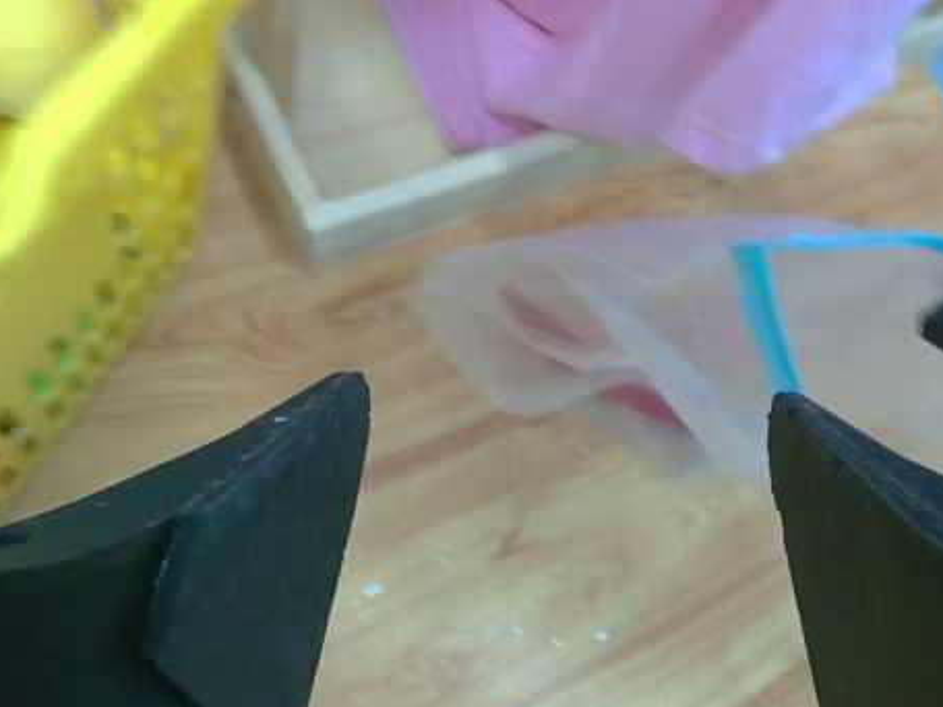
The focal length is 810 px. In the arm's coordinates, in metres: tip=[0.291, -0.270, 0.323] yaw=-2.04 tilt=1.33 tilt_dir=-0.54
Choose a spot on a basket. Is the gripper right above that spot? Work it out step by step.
Basket: pixel (15, 337)
Where the gripper would land: (384, 581)
Error right in the image ≈ -0.146 m
Error up in the image ≈ 0.053 m
Image right, in the arm's axes = (cos(yaw), sin(yaw)) = (cos(-2.04), sin(-2.04)) = (-0.452, -0.892)
Image up, in the arm's axes = (-sin(yaw), cos(yaw)) = (0.892, -0.452)
Move = error right * image right + error up * image up = -0.146 * (-0.452, -0.892) + 0.053 * (0.892, -0.452) = (0.113, 0.106) m
Target = tip + move = (0.291, -0.270) + (0.113, 0.106) = (0.404, -0.164) m
Length of the move = sqrt(0.113^2 + 0.106^2) = 0.155 m
Lined up (within 0.02 m)? 0.155 >= 0.02, so no
